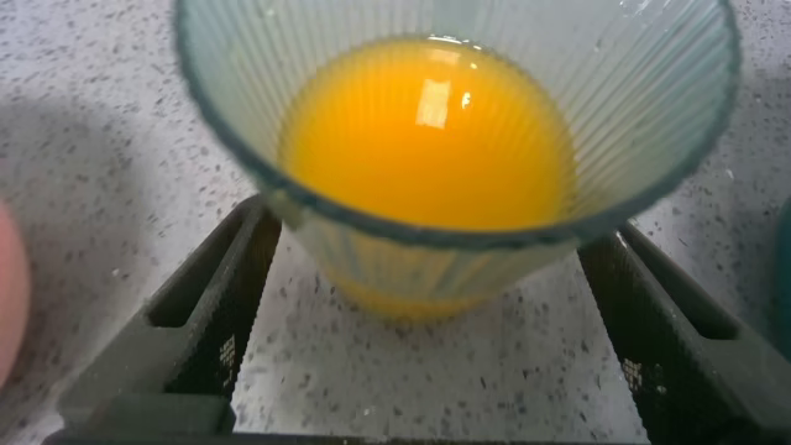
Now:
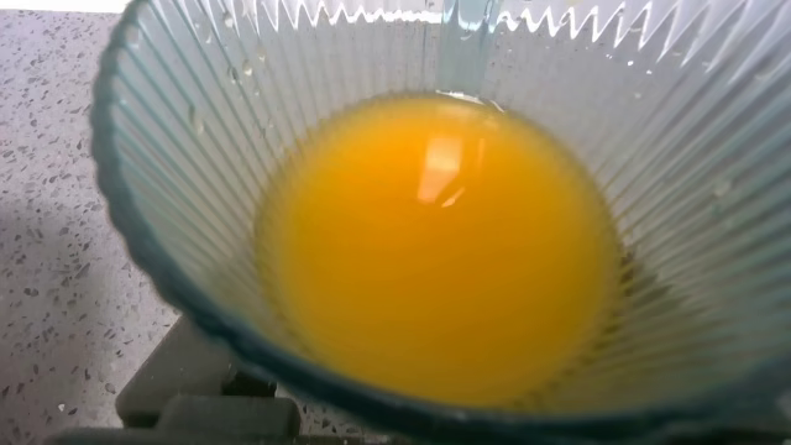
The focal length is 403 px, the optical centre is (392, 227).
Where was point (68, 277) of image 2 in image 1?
[114, 168]
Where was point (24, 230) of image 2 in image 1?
[71, 124]
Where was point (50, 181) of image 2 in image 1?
[90, 81]
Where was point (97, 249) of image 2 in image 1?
[138, 145]
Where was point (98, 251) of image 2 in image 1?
[139, 148]
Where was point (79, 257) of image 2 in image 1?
[122, 152]
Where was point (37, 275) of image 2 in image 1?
[86, 164]
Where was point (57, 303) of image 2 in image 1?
[105, 189]
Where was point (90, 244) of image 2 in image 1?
[132, 141]
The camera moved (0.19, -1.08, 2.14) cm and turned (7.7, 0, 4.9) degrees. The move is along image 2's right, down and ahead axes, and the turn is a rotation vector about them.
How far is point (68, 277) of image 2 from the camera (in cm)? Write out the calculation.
In image 1: (114, 168)
Lens distortion: small
With the camera's turn undone = (114, 168) rotated by (-7.7, 0, -4.9) degrees = (114, 246)
Shift in x = 114 - 68 = 46 px
Pixels from centre = 114 - 392 = -278 px
Depth = (focal length · move right - pixels from centre · move ahead) / shift = (403 · 0.19 - (-278) · 2.14) / 46 = (76.57 - (-594.92)) / 46 = 671.49 / 46 = 14.6 cm
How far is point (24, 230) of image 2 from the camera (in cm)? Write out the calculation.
In image 1: (71, 124)
Lens distortion: small
With the camera's turn undone = (71, 124) rotated by (-7.7, 0, -4.9) degrees = (72, 207)
Shift in x = 72 - 24 = 48 px
Pixels from centre = 72 - 392 = -320 px
Depth = (focal length · move right - pixels from centre · move ahead) / shift = (403 · 0.19 - (-320) · 2.14) / 48 = (76.57 - (-684.8)) / 48 = 761.37 / 48 = 15.9 cm
